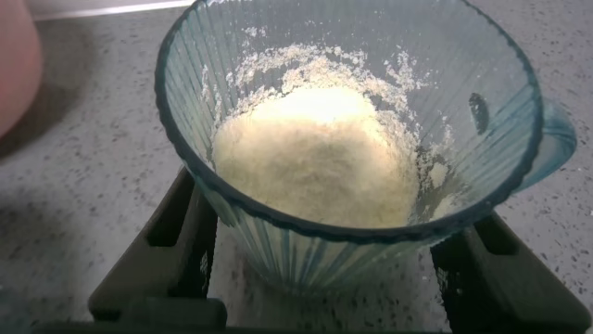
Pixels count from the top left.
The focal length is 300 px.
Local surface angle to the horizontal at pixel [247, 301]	0°
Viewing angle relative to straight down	31°
